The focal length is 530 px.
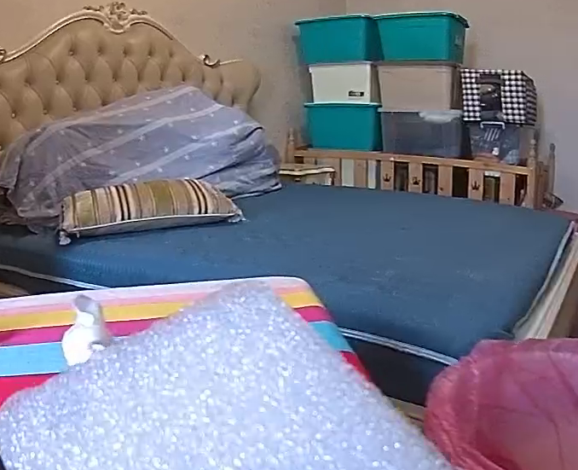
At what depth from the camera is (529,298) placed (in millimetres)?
1067

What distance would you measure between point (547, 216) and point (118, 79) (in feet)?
6.65

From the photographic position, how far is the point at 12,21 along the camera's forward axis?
2.01m

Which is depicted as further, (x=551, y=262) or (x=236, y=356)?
(x=551, y=262)

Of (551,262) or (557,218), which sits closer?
(551,262)

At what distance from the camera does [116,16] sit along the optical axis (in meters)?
2.42

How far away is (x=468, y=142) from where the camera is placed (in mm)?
3214

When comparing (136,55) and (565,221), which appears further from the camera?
(136,55)

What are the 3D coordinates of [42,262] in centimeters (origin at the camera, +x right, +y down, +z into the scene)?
(-74.9, 6.1, 148.3)

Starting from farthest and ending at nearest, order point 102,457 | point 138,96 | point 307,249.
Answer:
point 138,96
point 307,249
point 102,457

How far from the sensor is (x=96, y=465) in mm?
70

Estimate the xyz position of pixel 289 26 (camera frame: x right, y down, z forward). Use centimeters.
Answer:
(2.7, -155.7, 368.5)

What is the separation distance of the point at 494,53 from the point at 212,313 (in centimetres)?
421.2

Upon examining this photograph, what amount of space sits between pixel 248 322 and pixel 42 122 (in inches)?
91.38

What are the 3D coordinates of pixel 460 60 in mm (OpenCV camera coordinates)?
(1138, -1200, 3254)

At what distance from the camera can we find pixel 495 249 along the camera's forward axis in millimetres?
1319

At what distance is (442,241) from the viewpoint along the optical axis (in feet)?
4.57

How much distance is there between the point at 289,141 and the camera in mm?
3723

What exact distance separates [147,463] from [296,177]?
331.1cm

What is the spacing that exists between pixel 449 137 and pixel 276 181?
1.29 m

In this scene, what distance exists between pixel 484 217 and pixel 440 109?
1.63m

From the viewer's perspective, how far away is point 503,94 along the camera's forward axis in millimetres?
2962

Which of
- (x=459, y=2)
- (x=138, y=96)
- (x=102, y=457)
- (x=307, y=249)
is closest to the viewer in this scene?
(x=102, y=457)
